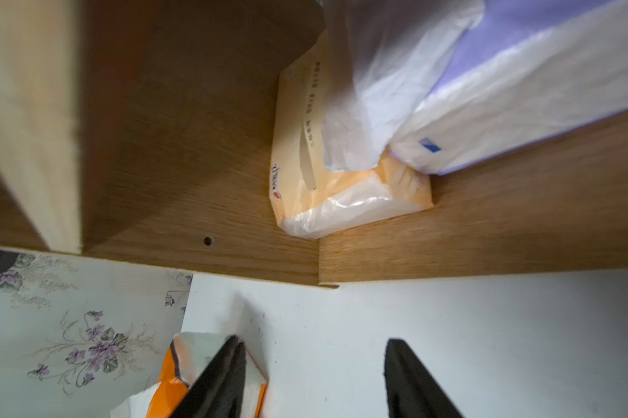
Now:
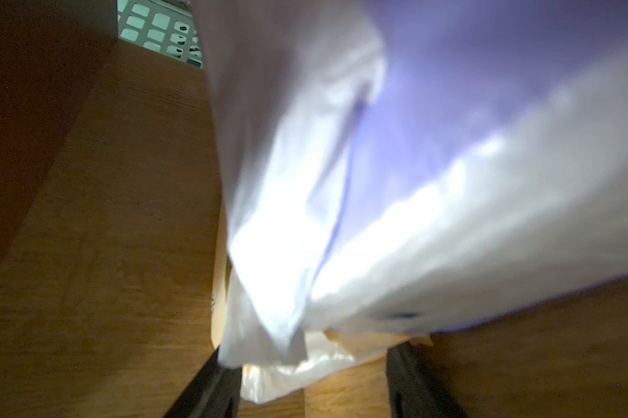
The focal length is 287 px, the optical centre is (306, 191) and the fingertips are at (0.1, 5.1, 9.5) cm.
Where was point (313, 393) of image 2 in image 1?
[332, 235]
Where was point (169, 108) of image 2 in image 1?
out of view
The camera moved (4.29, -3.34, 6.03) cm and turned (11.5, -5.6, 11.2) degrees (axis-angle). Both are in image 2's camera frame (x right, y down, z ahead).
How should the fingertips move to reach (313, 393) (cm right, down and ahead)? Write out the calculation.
In image 1: (332, 235)
Lens distortion: small
Without the rotation = (332, 235) rotated by (-11.5, 5.6, -11.2) degrees = (377, 288)
Parallax in y = 288 - 393 = -105 px
Pixels from centre = 288 - 191 = 97 px
Depth = (focal length * move down - pixels from centre * move ahead) / parallax = (287 * (-3.34) - 97 * 6.03) / (-105) = (-958.58 - 584.91) / (-105) = -1543.49 / (-105) = 14.7 cm
Right of the camera ≈ 0.4 cm
Down from the camera ≈ 9.7 cm
Offset = (right, down, depth) - fingertips = (0.4, 9.7, 14.7) - (0.1, 5.1, 9.5) = (0.3, 4.6, 5.2) cm
Between the fingers? no
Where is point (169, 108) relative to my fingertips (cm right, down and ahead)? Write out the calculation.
In image 1: out of view, so can't triangulate
Estimated depth ≈ 19.1 cm
Right of the camera ≈ -9.1 cm
Down from the camera ≈ -5.2 cm
Offset = (right, down, depth) - fingertips = (-9.1, -5.2, 19.1) - (0.1, 5.1, 9.5) = (-9.2, -10.3, 9.6) cm
Between the fingers? no
